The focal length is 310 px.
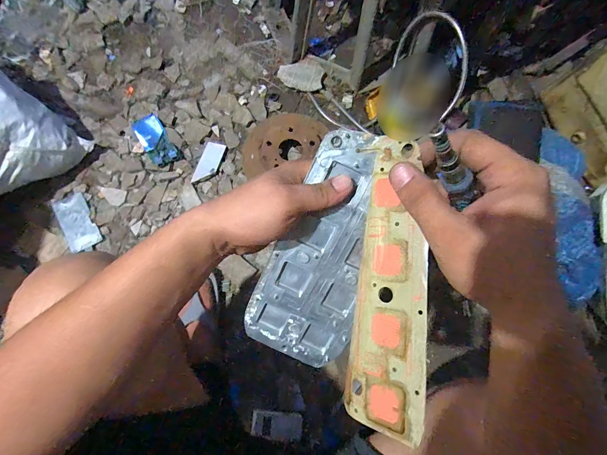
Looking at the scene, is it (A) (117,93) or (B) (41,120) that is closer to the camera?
(B) (41,120)

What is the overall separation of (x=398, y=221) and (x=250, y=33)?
3.120ft

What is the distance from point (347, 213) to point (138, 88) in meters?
0.881

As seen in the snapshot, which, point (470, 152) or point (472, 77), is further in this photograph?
point (472, 77)

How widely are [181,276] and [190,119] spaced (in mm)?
732

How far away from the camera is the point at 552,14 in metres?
0.809

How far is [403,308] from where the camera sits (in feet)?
0.675

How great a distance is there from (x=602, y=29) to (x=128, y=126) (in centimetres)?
127.9

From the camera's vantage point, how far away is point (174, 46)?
904 mm

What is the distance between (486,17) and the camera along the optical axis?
0.811 meters

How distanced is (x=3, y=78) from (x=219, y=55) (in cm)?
50.3

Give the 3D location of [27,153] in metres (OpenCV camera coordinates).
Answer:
(-0.605, -0.162, 0.673)

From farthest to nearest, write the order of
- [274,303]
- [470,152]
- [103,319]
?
[274,303] > [103,319] > [470,152]

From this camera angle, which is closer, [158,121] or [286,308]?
[286,308]

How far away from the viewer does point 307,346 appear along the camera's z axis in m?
0.300

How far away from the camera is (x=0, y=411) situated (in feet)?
0.621

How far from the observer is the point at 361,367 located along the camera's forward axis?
0.729 ft

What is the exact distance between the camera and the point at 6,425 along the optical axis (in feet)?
0.627

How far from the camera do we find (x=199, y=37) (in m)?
0.920

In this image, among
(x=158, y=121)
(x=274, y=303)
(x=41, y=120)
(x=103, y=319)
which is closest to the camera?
(x=103, y=319)

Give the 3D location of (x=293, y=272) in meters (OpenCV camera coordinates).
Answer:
(-0.010, 0.041, 0.280)

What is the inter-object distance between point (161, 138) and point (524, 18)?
1.012 metres

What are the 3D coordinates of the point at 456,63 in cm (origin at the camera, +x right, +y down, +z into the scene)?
(41.4, -44.4, 83.3)
